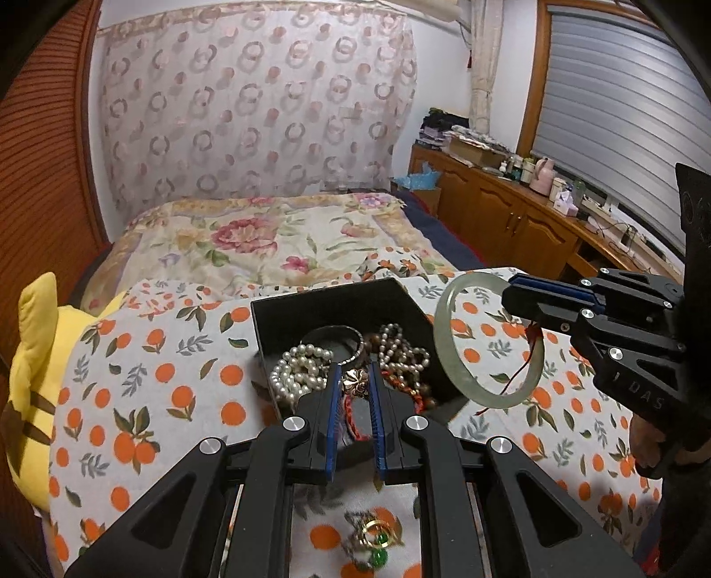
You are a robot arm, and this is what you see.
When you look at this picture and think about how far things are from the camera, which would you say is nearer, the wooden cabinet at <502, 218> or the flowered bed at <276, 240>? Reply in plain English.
The flowered bed, by the look of it.

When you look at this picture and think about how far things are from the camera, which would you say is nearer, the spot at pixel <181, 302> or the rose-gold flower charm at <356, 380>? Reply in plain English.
The rose-gold flower charm at <356, 380>, by the look of it.

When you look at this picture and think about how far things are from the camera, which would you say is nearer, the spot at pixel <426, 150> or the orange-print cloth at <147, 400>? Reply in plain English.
The orange-print cloth at <147, 400>, by the look of it.

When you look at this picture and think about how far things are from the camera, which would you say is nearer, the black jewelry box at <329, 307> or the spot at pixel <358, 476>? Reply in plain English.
The spot at pixel <358, 476>, by the look of it.

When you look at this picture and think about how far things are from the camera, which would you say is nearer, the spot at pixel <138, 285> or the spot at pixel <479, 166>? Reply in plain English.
The spot at pixel <138, 285>, by the look of it.

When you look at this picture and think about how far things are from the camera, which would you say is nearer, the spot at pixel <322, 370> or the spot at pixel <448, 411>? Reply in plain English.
The spot at pixel <448, 411>, by the look of it.

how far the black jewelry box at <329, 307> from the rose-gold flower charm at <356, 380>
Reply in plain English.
Around 6.6 centimeters.

